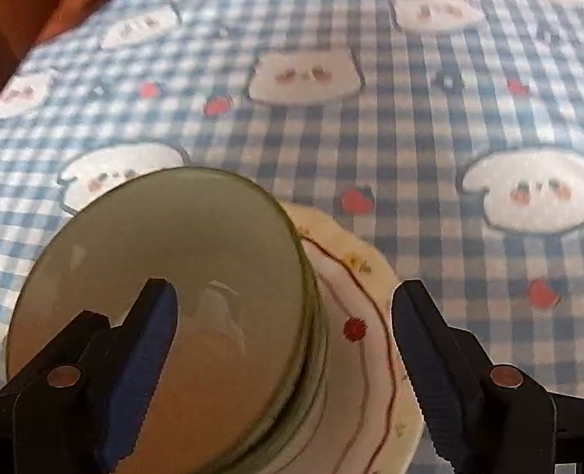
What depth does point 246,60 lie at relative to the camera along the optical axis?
1.295ft

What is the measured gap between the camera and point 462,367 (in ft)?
0.27

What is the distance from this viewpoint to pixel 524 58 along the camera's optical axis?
35.1 cm

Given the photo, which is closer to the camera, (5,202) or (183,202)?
(183,202)

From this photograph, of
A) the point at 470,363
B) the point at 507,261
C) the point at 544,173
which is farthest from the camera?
the point at 544,173

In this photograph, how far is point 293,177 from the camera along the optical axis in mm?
323

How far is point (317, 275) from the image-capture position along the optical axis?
23.2cm

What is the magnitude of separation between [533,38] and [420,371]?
1.338ft

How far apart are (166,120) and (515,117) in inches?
11.74

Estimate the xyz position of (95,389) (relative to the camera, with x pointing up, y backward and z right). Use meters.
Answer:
(-0.030, -0.076, -0.037)

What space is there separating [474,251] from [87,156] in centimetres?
32.6

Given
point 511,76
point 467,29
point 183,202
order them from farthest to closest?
point 467,29 > point 511,76 > point 183,202

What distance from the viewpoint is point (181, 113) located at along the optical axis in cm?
37.3

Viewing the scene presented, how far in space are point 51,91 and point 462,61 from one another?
1.405ft

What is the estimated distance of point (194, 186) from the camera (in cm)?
17.4

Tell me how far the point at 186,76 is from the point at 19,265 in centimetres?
23.2

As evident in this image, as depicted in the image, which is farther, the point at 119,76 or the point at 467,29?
the point at 119,76

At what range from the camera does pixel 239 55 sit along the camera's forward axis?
400 mm

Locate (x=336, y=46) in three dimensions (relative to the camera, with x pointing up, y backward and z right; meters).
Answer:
(0.178, -0.389, 0.043)

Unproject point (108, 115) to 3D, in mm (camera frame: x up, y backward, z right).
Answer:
(113, -387, -175)

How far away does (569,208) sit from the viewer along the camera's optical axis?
277 mm

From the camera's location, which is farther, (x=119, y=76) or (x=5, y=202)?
(x=119, y=76)

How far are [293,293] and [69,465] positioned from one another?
0.288 feet
